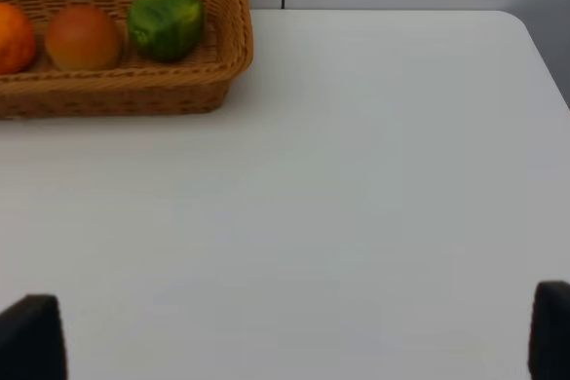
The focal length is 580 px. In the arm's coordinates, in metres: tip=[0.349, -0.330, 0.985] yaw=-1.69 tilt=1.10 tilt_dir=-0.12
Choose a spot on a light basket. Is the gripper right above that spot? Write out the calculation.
Light basket: at (111, 95)
Spot straight below the gripper: below the image
Gap right in the image ≈ -0.140 m
Gap up in the image ≈ 0.314 m
Image right, in the arm's axes = (cos(yaw), sin(yaw)) = (cos(-1.69), sin(-1.69)) = (-0.119, -0.993)
Image up, in the arm's axes = (-sin(yaw), cos(yaw)) = (0.993, -0.119)
Move = gap right · image right + gap up · image up = -0.140 · (-0.119, -0.993) + 0.314 · (0.993, -0.119) = (0.328, 0.102) m
Target = tip + move = (0.349, -0.330) + (0.328, 0.102) = (0.677, -0.228) m
Length of the move = √(0.328² + 0.102²) = 0.343 m
Lined up (within 0.02 m)? 0.343 ≥ 0.02, so no
